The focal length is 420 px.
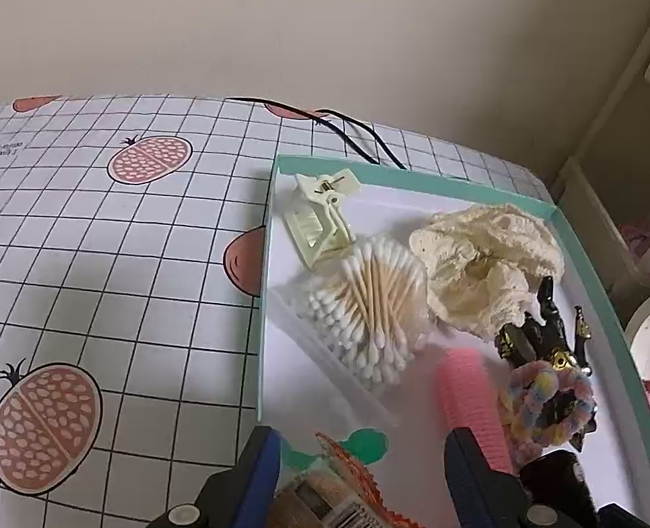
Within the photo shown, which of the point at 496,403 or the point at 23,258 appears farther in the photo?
the point at 23,258

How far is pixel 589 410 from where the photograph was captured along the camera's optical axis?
0.162m

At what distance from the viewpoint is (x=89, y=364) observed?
180mm

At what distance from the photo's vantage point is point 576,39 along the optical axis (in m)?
0.363

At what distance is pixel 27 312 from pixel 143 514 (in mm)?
132

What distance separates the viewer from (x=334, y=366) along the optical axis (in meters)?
0.193

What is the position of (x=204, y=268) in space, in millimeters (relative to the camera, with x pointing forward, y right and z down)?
(235, -70, 1)

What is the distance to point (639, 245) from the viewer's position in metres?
0.400

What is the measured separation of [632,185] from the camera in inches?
18.21

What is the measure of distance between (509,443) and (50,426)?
22.1 centimetres

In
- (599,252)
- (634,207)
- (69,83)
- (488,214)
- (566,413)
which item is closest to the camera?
(566,413)

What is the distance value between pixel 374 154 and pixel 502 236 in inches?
6.52

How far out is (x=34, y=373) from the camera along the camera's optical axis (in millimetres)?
169

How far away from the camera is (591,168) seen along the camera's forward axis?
458 mm

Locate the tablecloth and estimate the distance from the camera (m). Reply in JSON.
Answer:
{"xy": [25, 287], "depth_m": 0.201}

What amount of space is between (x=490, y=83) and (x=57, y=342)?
0.479 m

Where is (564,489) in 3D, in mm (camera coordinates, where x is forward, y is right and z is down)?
(145, 109, 100)

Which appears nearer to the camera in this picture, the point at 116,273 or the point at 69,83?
the point at 116,273
